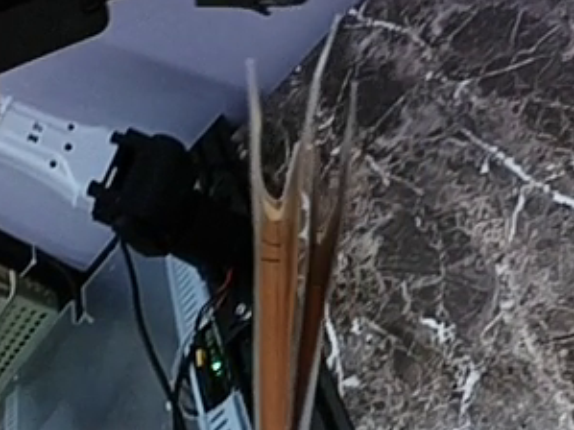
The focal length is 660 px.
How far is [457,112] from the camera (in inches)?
19.08

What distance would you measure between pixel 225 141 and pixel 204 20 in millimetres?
136

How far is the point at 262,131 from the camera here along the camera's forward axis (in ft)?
2.231

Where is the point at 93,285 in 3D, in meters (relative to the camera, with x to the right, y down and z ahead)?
(-0.244, 0.087, 0.802)

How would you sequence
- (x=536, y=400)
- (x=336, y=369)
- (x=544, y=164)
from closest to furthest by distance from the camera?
(x=536, y=400), (x=544, y=164), (x=336, y=369)

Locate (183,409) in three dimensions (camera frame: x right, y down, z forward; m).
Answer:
(-0.089, 0.167, 0.544)

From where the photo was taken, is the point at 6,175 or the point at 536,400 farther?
the point at 6,175

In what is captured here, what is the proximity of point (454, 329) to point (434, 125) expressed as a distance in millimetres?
172

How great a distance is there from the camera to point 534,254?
1.240 ft

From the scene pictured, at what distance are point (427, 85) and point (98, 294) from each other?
0.470m

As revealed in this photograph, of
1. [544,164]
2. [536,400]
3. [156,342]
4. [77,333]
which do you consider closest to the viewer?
[536,400]

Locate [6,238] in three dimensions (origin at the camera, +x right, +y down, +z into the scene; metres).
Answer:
(-0.350, 0.027, 0.772)

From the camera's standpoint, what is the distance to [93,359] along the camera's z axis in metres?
0.711

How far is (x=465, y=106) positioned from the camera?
0.481 metres

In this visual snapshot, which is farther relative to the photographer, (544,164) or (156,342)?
(156,342)

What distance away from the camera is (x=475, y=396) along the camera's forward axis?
360mm

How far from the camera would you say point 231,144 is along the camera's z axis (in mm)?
712

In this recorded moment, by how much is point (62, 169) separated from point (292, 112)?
25.1 centimetres

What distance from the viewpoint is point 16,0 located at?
0.188 m

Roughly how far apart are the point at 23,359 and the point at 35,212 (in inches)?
9.04

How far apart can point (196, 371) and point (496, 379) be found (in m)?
0.288

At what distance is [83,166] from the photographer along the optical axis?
1.645 feet

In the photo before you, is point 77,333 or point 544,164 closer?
point 544,164
